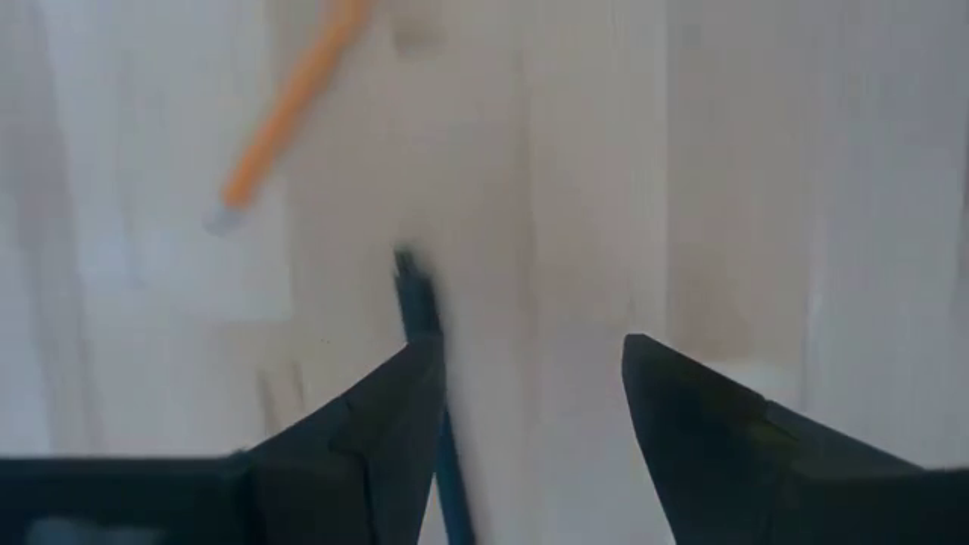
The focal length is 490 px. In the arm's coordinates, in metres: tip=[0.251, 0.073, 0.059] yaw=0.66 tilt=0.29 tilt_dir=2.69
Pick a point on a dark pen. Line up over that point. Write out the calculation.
Dark pen: at (421, 324)
Going straight down, the gripper lands at: (542, 302)
Error right in the picture ~ -0.045 m
Error up in the picture ~ -0.009 m
Picture right, in the arm's axes = (cos(yaw), sin(yaw)) = (cos(0.66), sin(0.66)) = (0.790, 0.613)
Picture up, in the arm's axes = (-sin(yaw), cos(yaw)) = (-0.613, 0.790)
Move = error right * picture right + error up * picture up = -0.045 * (0.790, 0.613) + (-0.009) * (-0.613, 0.790) = (-0.030, -0.035) m
Target = tip + move = (0.251, 0.073) + (-0.030, -0.035) = (0.221, 0.038) m
Length of the move = sqrt((-0.030)**2 + (-0.035)**2) = 0.046 m
Lined up before the move (within 0.02 m)? 0.046 >= 0.02, so no
